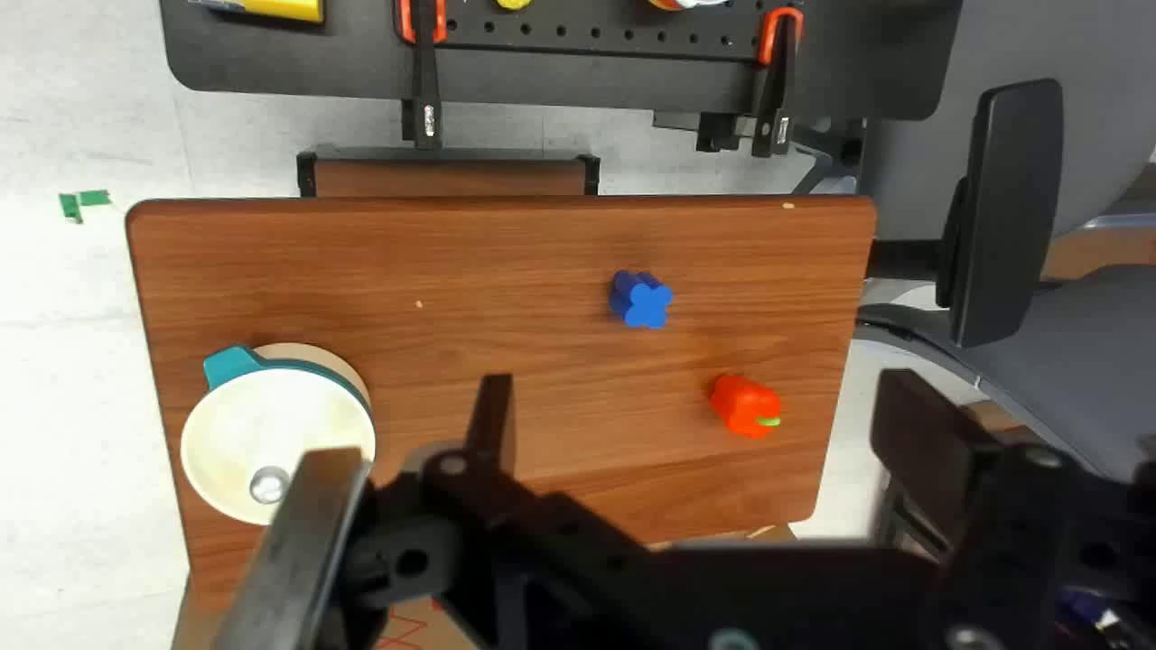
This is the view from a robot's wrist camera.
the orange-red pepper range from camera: 0.570 m.
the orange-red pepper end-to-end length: 0.071 m.
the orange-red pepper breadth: 0.050 m.
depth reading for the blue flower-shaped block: 0.516 m.
